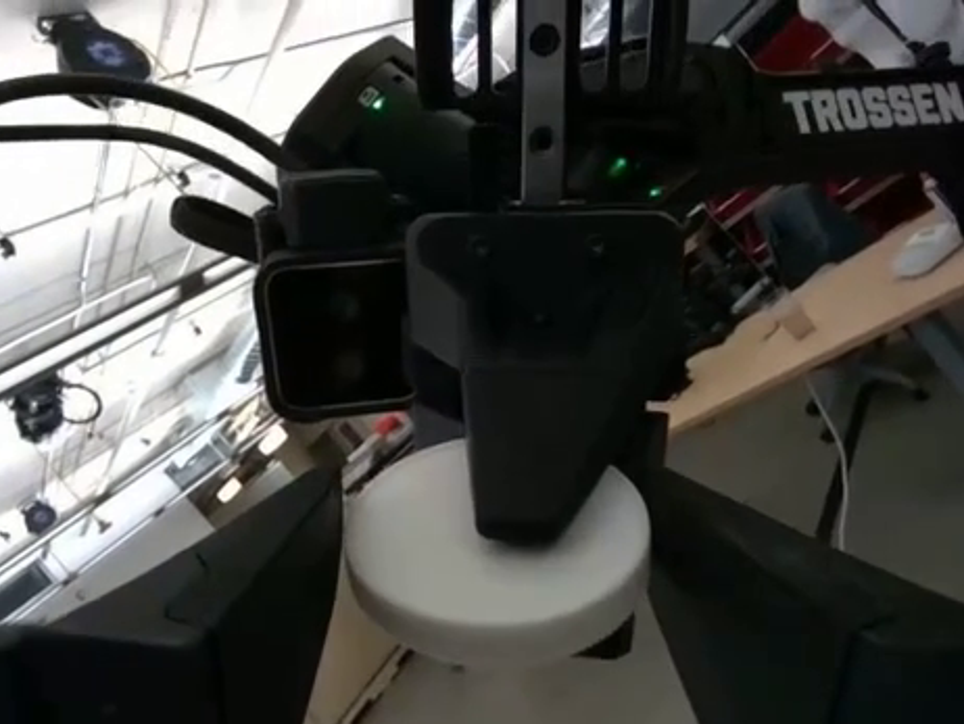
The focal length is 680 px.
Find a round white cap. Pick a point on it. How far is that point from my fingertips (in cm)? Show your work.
Where the fingertips would meet: pixel (500, 499), depth ≈ 11.0 cm
Round white cap: pixel (487, 604), depth ≈ 8.7 cm
Ahead = object depth - fingertip depth = 8.7 - 11.0 = -2.3 cm
Right of the fingertips ≈ -0.4 cm
Down from the fingertips ≈ 1.0 cm
Straight-line distance = sqrt(ahead^2 + right^2 + down^2) = sqrt((-2.3)^2 + (-0.4)^2 + 1.0^2) = 2.5 cm
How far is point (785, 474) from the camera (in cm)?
297.8
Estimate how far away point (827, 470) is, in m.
2.770
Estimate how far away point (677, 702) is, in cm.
244.4
